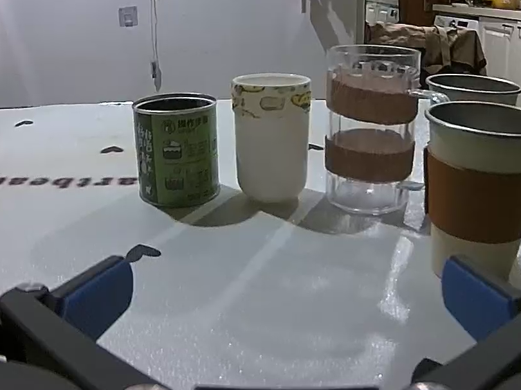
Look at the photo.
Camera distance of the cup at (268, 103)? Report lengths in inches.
I'd say 14.2 in.
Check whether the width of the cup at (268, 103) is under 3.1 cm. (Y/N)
N
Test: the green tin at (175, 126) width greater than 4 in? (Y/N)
N
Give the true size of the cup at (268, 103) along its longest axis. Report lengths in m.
Around 0.107 m, longest side.
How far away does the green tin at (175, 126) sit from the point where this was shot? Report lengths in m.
Looks like 0.369 m.
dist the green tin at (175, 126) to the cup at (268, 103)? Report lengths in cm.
I get 7.6 cm.
